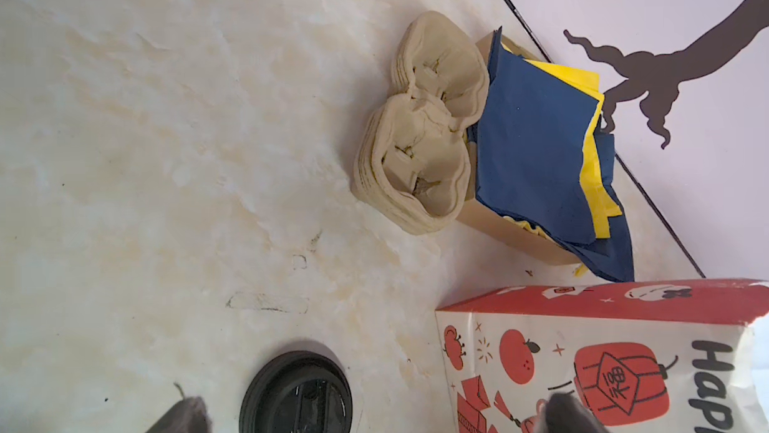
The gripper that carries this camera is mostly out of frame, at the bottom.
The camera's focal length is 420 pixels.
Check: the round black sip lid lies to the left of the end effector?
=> Yes.
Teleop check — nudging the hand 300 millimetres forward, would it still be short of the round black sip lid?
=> No.
